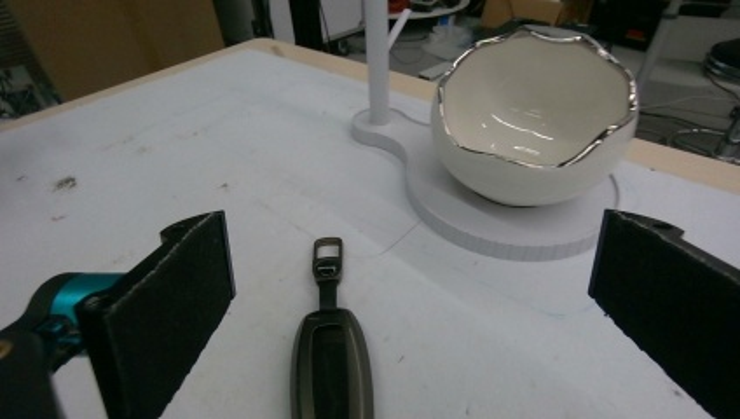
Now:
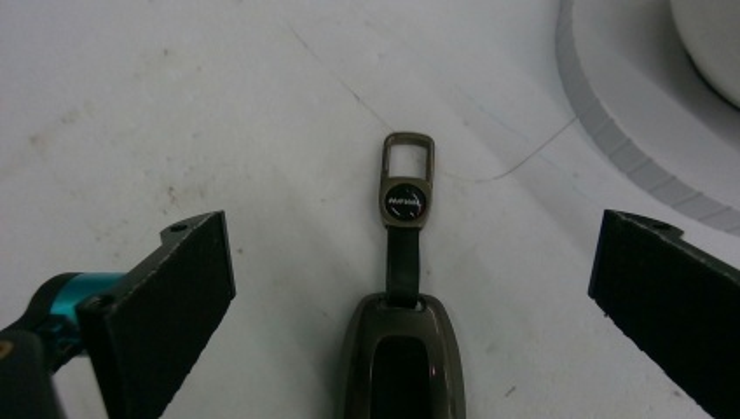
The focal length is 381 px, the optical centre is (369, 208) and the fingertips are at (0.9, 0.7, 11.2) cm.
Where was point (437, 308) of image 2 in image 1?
[348, 311]
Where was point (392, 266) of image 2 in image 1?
[321, 300]
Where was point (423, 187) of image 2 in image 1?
[337, 260]
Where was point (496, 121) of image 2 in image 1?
[377, 227]
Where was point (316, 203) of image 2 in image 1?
[276, 282]
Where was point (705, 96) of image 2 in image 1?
[480, 201]
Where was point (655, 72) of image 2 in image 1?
[452, 193]
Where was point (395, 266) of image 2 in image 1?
[323, 298]
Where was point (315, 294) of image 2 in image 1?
[277, 327]
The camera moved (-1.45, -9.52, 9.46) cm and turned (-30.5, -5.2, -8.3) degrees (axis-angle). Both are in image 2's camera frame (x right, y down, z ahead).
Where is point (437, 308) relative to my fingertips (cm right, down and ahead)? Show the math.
Match in image 1: (348, 311)
Lens distortion: small
Corrected for the turn = (348, 311) rotated by (30.5, 5.2, 8.3) degrees = (384, 102)
Parallax in y = 102 − 308 = -206 px
Pixels from centre = 102 − 208 = -106 px
Depth = (focal length × move down − pixels from centre × move ahead) ÷ parallax = (381 × (-9.52) − (-106) × 9.46) ÷ (-206) = (-3627.12 − (-1002.76)) ÷ (-206) = -2624.36 ÷ (-206) = 12.7 cm
Right of the camera = (x − centre x) × depth ÷ focal length = (437 − 369) × 12.7 ÷ 381 = 2.3 cm
Down from the camera = (y − centre y) × depth ÷ focal length = (308 − 208) × 12.7 ÷ 381 = 3.3 cm
Offset = (right, down, depth) − fingertips = (2.3, 3.3, 12.7) − (0.9, 0.7, 11.2) = (1.4, 2.6, 1.5) cm
Would the fingertips close on that exact spot? no
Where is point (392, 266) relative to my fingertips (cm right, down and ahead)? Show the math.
Match in image 1: (321, 300)
Lens distortion: small
Corrected for the turn = (321, 300) rotated by (30.5, 5.2, 8.3) degrees = (358, 87)
Parallax in y = 87 − 266 = -179 px
Pixels from centre = 87 − 208 = -121 px
Depth = (focal length × move down − pixels from centre × move ahead) ÷ parallax = (381 × (-9.52) − (-121) × 9.46) ÷ (-179) = (-3627.12 − (-1144.66)) ÷ (-179) = -2482.46 ÷ (-179) = 13.9 cm
Right of the camera = (x − centre x) × depth ÷ focal length = (392 − 369) × 13.9 ÷ 381 = 0.8 cm
Down from the camera = (y − centre y) × depth ÷ focal length = (266 − 208) × 13.9 ÷ 381 = 2.1 cm
Offset = (right, down, depth) − fingertips = (0.8, 2.1, 13.9) − (0.9, 0.7, 11.2) = (-0.1, 1.4, 2.7) cm
Would the fingertips close on that exact spot? no
